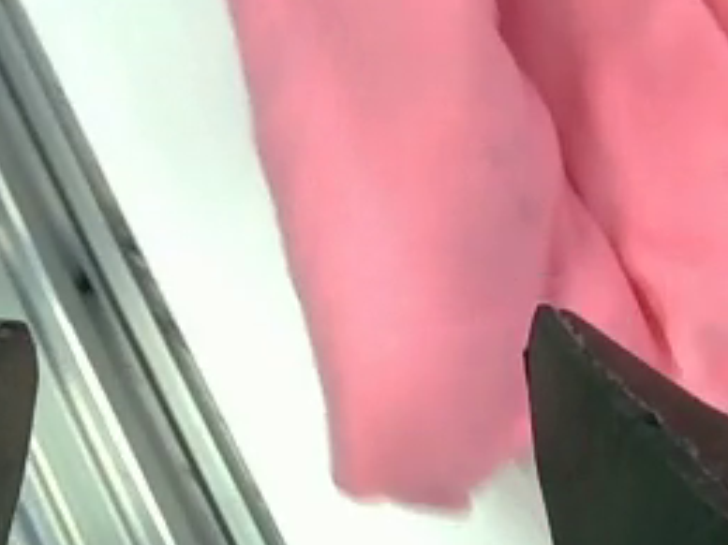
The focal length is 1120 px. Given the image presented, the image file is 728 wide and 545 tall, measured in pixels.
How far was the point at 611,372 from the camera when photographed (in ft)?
0.396

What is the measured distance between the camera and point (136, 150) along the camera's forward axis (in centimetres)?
32.4

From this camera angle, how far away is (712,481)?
0.299 ft

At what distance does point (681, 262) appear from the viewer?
0.224m

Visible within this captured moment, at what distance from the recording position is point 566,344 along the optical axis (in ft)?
0.435

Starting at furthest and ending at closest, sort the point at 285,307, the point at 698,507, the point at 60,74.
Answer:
the point at 60,74
the point at 285,307
the point at 698,507

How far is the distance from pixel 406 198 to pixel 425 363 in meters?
0.031

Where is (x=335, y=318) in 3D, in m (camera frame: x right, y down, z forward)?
(-0.006, 0.009, 0.218)

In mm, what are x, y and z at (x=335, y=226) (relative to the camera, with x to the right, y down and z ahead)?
(-6, -9, 216)

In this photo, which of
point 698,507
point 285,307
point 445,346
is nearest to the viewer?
point 698,507

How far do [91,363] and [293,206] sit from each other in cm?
15.5

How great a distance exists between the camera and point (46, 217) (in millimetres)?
366

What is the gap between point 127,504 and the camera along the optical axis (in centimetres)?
35.1

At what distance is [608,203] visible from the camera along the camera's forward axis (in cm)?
23.6

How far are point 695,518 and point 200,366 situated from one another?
245 millimetres

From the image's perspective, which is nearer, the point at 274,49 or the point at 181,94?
the point at 274,49

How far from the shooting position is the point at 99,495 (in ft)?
1.175

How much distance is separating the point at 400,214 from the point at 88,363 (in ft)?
0.577

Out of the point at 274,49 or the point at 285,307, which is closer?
the point at 274,49

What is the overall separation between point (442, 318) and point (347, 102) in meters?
0.045

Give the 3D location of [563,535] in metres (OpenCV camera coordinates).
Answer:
(0.024, 0.031, 0.135)

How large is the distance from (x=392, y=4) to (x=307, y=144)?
32 millimetres
